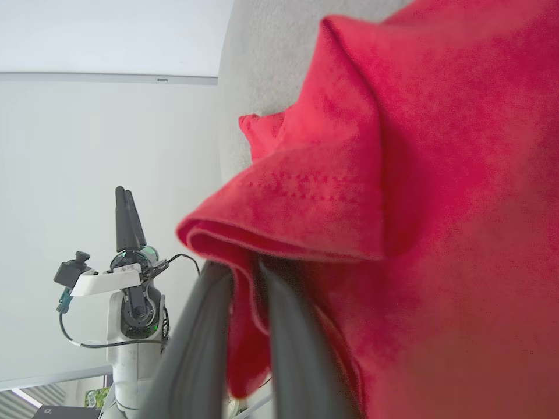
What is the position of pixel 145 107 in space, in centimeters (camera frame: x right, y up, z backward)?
(-47.6, 36.5, -96.0)

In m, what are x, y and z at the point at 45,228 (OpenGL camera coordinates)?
(-0.710, -0.060, -0.778)

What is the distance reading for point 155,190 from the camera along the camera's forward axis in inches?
34.91

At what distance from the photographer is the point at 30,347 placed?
29.89 inches

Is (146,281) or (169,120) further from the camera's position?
(169,120)

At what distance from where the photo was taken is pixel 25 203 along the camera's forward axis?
0.76 metres

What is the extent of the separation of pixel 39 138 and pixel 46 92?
16.7 centimetres

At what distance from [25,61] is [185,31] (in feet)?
1.79

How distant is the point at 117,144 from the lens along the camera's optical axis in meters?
0.91

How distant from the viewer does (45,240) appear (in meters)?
0.78

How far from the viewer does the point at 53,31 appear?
694mm

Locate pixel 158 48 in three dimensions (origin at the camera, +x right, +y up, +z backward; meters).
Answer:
(-0.380, 0.508, -0.841)

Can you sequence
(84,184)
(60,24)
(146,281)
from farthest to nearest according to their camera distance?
(84,184) → (60,24) → (146,281)

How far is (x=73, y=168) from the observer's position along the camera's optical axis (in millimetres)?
820

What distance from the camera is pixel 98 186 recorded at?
0.85 m

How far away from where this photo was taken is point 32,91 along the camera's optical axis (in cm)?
82.9

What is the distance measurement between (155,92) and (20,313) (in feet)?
2.77

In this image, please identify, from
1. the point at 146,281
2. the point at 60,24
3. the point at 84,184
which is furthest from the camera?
the point at 84,184

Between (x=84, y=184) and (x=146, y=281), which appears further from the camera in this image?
(x=84, y=184)

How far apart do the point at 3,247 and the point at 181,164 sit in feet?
1.93

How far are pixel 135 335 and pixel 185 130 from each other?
79.2 centimetres

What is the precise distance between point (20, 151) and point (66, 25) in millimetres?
405
